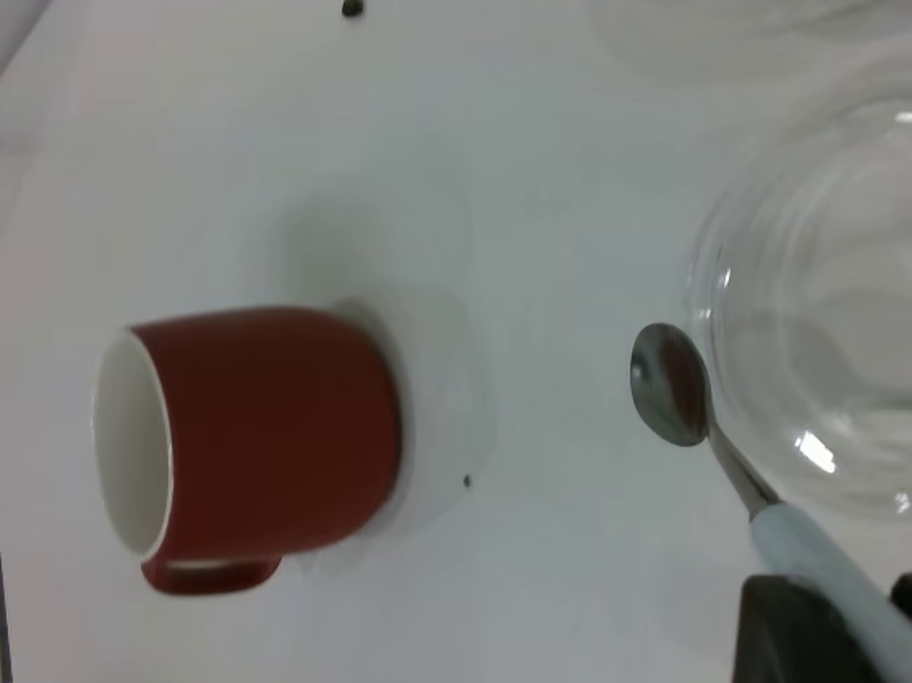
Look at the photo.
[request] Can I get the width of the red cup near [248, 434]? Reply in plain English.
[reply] It measures about 111 millimetres.
